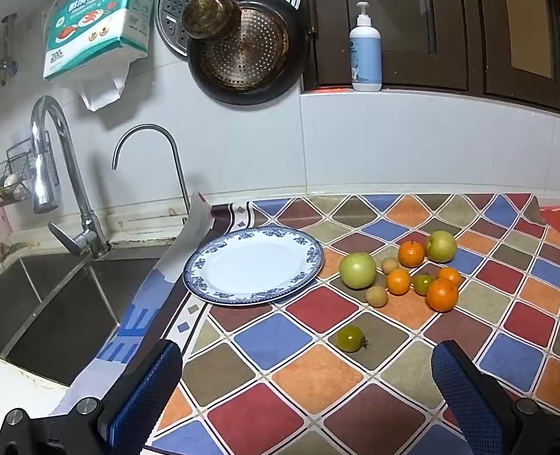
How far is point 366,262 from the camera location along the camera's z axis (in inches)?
14.95

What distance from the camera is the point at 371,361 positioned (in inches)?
11.02

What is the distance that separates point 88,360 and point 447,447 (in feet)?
1.484

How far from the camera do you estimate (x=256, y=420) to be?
234mm

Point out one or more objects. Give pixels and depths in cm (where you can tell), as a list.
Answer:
- lone small green tomato (351, 338): 29.2 cm
- steel sink (39, 301)
- soap bottle (366, 52): 48.9 cm
- blue-rimmed white plate (255, 266): 47.1 cm

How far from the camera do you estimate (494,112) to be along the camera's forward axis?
1.594 feet

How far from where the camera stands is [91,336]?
1.286 ft

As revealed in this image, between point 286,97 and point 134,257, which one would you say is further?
point 134,257

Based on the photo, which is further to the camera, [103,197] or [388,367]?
[103,197]

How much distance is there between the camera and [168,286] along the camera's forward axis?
0.460 metres

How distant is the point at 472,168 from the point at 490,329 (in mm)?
399

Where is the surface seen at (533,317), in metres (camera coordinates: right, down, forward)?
(0.328, 0.109, 0.279)

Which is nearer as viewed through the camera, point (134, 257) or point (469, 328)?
point (469, 328)

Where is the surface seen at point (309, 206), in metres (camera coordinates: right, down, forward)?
(0.058, -0.041, 0.602)

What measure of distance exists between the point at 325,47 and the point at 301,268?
0.457 meters

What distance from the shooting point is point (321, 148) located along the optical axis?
58.1cm

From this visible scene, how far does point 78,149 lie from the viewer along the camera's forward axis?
0.633 metres

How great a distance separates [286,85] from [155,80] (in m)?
0.278
